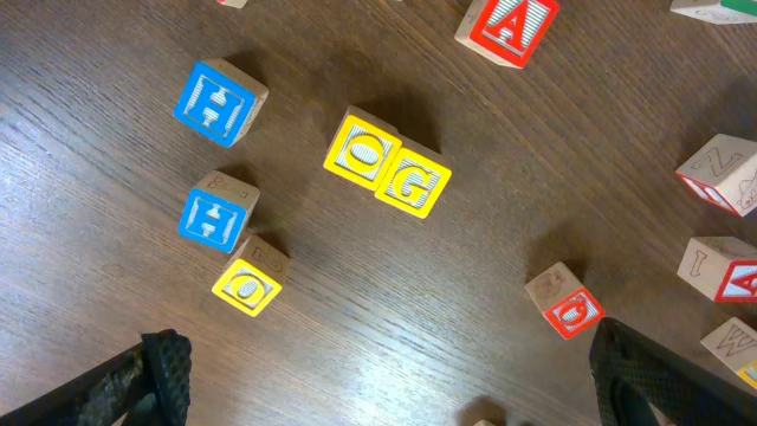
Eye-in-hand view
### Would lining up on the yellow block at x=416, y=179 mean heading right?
yep

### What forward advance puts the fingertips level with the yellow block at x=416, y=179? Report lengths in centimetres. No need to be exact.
12

